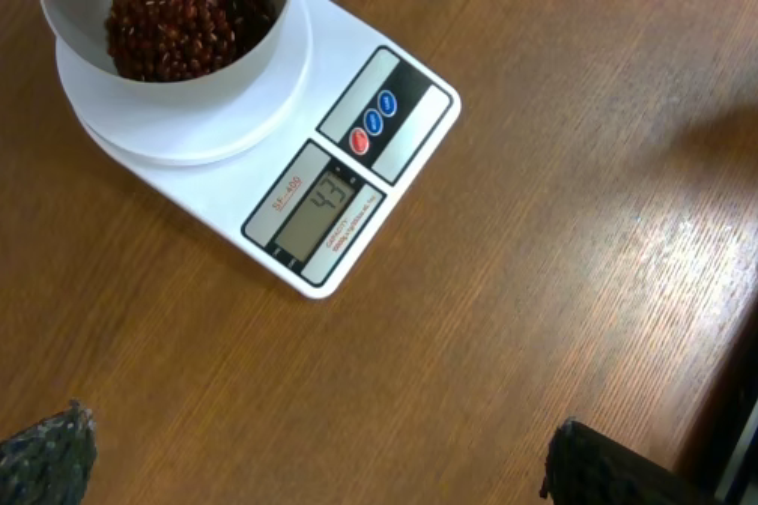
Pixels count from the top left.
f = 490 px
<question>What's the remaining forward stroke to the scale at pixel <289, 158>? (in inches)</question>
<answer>Close to 8.2 inches.</answer>
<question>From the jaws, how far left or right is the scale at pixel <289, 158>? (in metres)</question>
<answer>Looks like 0.022 metres to the left.</answer>
